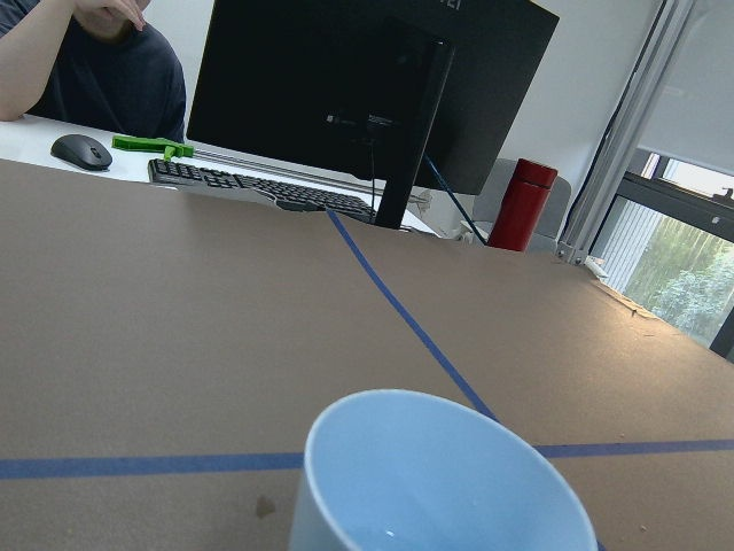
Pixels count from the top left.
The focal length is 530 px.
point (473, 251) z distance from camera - 0.683 meters
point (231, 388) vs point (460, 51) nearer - point (231, 388)
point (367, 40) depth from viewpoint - 0.695 meters
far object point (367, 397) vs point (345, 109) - point (345, 109)
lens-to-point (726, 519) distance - 0.306 meters
